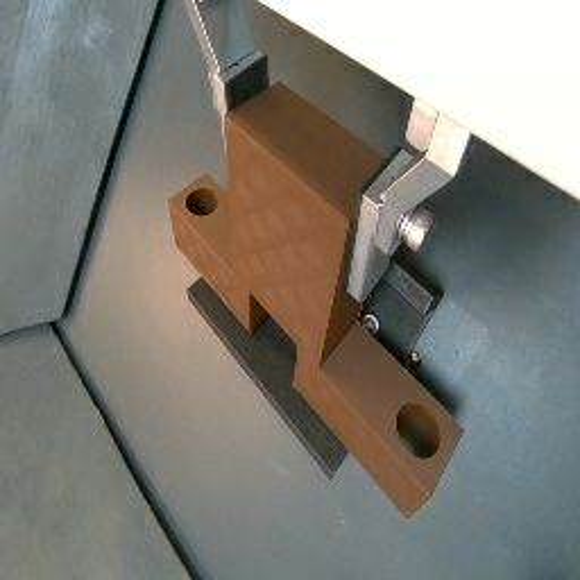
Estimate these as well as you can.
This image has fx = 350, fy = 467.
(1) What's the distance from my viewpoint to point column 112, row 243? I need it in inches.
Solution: I'd estimate 12.5 in.
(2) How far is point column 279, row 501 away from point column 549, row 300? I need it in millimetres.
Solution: ~179 mm
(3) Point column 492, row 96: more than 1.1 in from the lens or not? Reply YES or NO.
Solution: YES.
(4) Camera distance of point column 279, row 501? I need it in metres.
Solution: I'd say 0.236 m.
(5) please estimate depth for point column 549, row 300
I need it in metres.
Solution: Its depth is about 0.164 m.
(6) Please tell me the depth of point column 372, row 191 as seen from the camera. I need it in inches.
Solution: Its depth is about 4.2 in.
